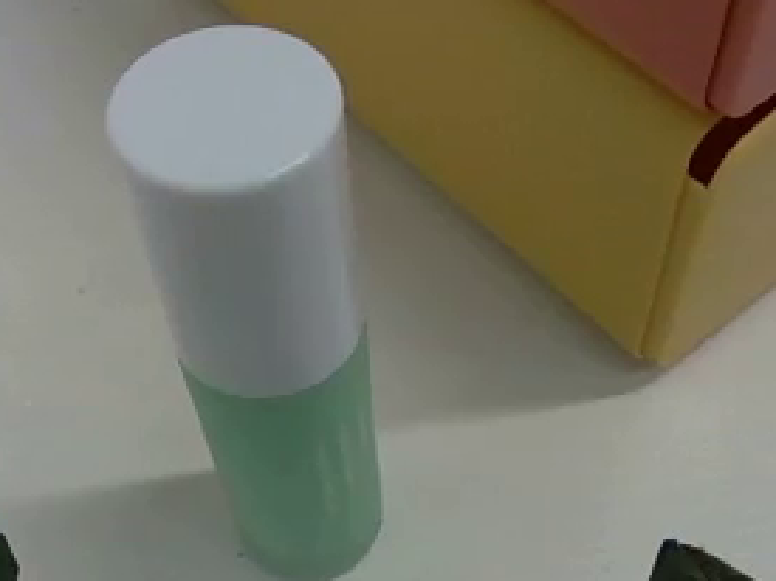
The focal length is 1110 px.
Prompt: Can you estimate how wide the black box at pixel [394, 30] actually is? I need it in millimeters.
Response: No black box in view, so I can't say.

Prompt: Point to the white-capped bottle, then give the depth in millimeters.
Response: [272, 317], 151 millimeters

